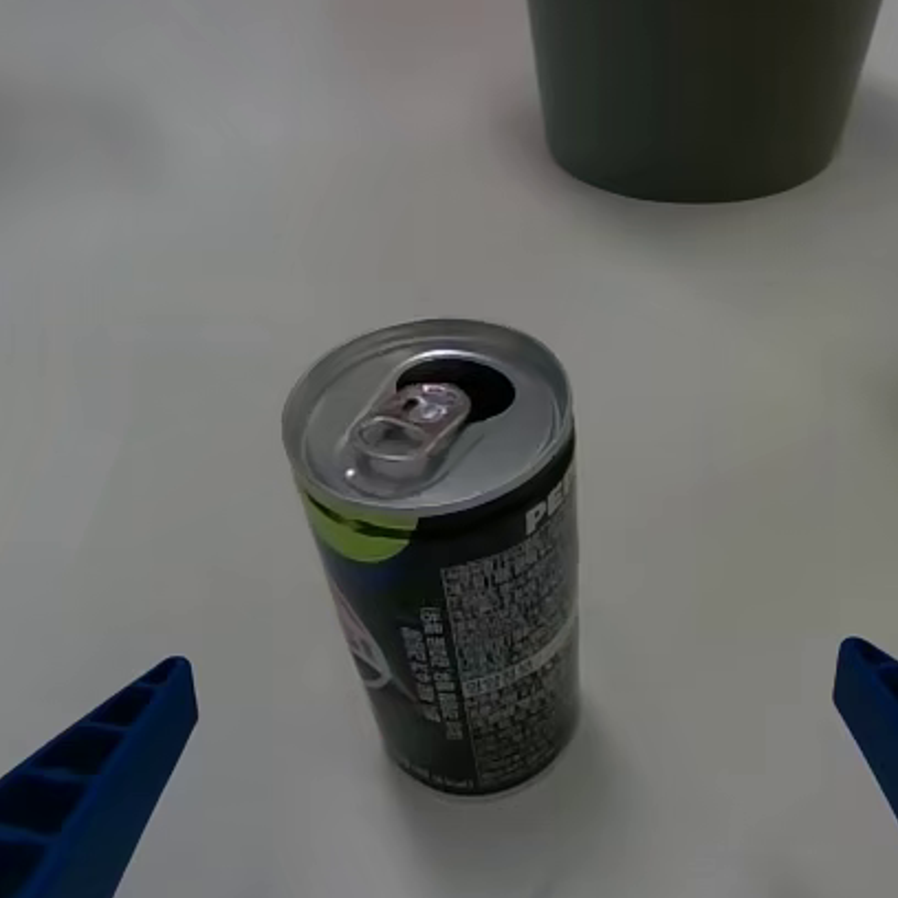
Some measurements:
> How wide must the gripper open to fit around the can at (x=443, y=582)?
Around 4.9 centimetres, I'd say.
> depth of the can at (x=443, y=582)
Looks like 15.1 centimetres.
